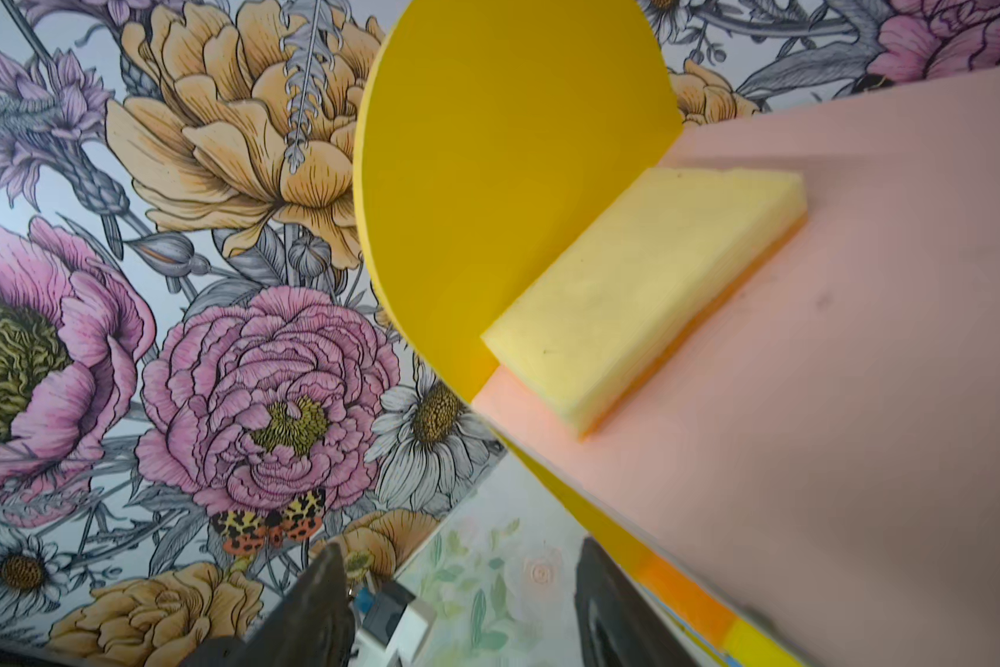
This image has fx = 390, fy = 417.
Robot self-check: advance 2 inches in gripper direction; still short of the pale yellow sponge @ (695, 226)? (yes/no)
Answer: yes
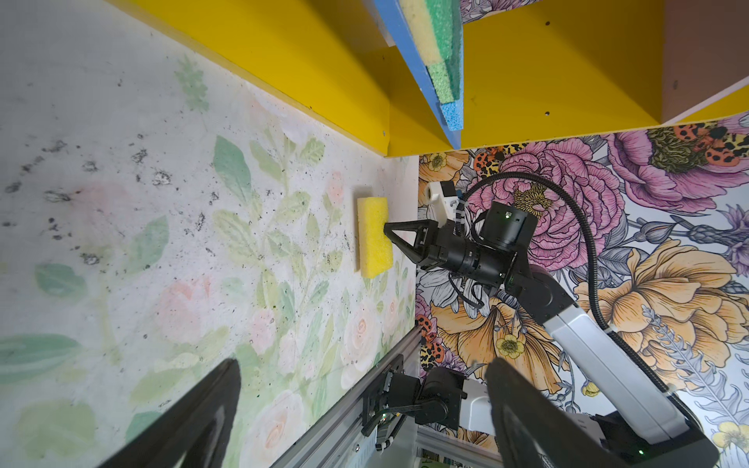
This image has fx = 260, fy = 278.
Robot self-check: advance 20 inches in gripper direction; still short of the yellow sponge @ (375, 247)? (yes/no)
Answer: no
